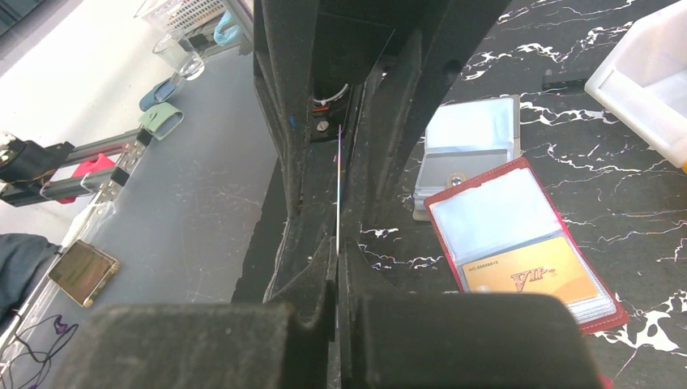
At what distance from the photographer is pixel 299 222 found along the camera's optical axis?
45.0cm

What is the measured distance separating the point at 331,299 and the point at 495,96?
0.424m

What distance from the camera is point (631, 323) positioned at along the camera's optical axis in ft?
0.834

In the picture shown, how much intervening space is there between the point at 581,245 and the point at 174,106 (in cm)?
84.3

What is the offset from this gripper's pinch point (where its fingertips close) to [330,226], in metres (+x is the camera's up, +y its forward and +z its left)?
(-0.015, 0.279, 0.015)

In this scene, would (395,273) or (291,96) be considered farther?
(395,273)

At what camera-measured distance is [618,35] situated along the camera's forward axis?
40.7cm

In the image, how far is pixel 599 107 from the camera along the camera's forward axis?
0.363 meters

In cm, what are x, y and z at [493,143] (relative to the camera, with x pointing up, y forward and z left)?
(5.9, 37.6, -16.1)

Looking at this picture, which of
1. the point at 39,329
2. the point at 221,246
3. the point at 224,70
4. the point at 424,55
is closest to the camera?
the point at 424,55

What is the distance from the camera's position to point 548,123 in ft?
1.243

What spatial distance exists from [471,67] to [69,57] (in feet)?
7.372

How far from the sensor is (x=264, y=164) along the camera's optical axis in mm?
548

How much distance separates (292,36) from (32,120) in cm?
226.7

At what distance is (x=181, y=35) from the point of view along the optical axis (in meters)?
0.917

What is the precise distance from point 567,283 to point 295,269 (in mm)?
270

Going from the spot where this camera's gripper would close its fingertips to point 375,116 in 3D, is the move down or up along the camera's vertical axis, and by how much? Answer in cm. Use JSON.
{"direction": "up", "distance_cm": 6.0}

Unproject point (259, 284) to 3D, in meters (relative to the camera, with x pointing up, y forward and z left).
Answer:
(-0.102, 0.416, 0.100)

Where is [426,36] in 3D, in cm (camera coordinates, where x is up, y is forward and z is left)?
(6.1, 13.1, -3.1)

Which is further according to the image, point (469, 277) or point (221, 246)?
point (221, 246)

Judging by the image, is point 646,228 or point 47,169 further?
point 47,169

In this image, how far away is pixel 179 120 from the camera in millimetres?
762

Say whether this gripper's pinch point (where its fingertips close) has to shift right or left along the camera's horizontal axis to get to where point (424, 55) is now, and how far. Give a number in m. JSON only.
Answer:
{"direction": "right", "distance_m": 0.033}

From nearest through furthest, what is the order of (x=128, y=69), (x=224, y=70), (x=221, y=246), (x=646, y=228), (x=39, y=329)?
(x=646, y=228) → (x=221, y=246) → (x=39, y=329) → (x=224, y=70) → (x=128, y=69)

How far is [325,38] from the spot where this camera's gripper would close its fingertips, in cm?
9.1

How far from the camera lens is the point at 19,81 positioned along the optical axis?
5.701ft

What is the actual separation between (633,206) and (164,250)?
1.883ft
